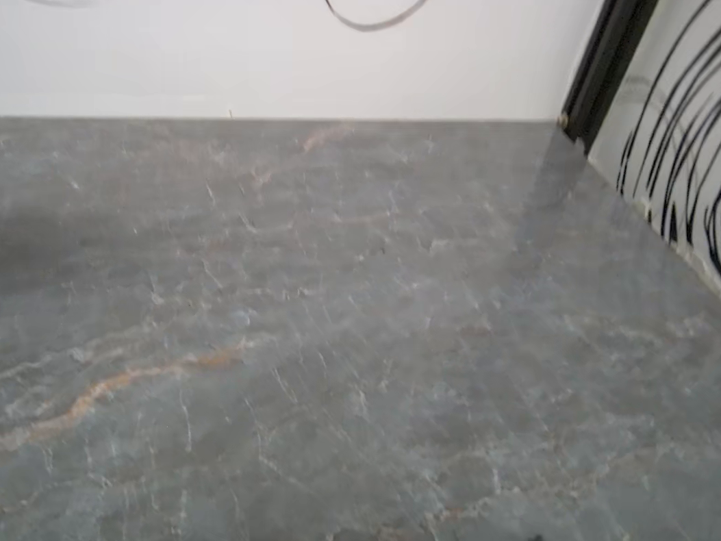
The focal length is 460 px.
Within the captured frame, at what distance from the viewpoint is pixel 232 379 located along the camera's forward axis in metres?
0.21

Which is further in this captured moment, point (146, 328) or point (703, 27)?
point (703, 27)

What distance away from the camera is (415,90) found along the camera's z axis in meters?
0.47

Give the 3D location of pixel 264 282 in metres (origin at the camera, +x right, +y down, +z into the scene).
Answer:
(-0.058, 0.007, 0.264)

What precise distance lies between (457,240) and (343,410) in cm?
14.9

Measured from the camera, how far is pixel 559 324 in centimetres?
26.5

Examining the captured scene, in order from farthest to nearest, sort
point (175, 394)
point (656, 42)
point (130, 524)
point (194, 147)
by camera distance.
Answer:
point (656, 42) > point (194, 147) > point (175, 394) > point (130, 524)

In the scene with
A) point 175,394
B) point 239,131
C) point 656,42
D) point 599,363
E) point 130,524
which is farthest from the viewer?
point 656,42

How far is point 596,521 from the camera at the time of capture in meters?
0.18

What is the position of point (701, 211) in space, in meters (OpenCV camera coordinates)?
(0.251, -0.038, 0.386)

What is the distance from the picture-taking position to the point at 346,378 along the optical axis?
221 mm

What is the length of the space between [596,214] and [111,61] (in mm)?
430

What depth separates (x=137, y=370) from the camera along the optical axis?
20.8 centimetres

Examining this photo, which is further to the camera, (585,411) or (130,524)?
(585,411)

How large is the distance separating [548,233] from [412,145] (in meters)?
0.14

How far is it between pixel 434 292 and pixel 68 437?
20.0cm

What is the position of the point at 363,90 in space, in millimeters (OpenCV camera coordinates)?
(-1, -162, 467)

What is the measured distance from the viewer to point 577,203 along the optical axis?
362 millimetres

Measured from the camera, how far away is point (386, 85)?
468mm

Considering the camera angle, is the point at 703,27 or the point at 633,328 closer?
the point at 633,328

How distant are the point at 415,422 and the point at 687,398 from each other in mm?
133

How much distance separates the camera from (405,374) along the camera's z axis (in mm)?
227
